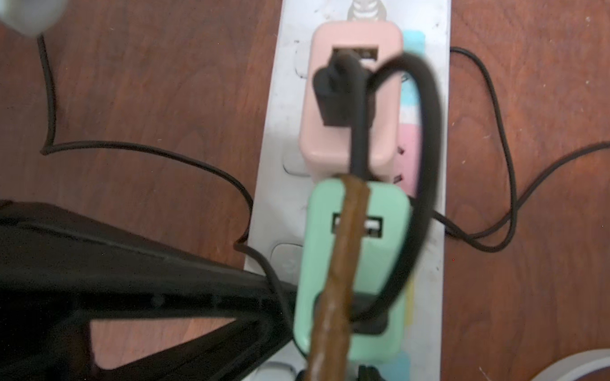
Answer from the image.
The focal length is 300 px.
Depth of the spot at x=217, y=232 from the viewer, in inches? Approx. 6.1 in
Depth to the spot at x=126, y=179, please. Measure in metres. Approx. 0.169 m
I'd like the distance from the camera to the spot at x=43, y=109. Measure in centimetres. Approx. 18.7 cm
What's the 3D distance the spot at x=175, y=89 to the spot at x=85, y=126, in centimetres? Approx. 5.1 cm
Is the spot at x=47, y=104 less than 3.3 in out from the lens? No
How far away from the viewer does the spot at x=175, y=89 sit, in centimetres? Approx. 18.0 cm
